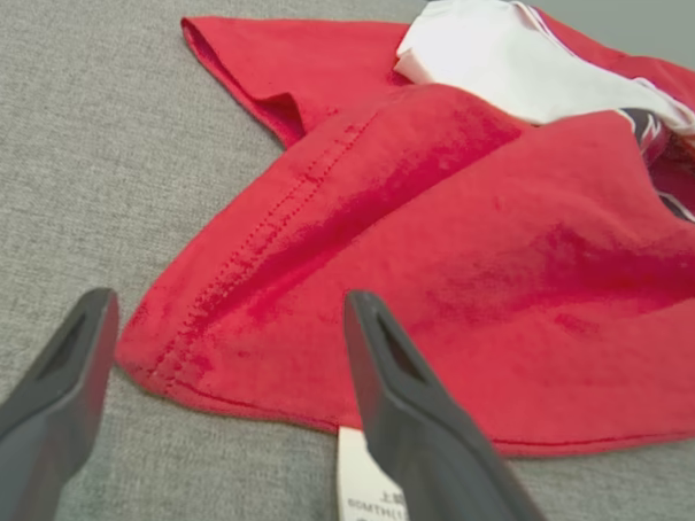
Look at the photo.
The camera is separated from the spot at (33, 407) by 6.9 centimetres.
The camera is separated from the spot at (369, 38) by 27.0 centimetres.
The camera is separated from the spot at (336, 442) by 14.0 centimetres.
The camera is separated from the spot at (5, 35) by 18.6 centimetres.
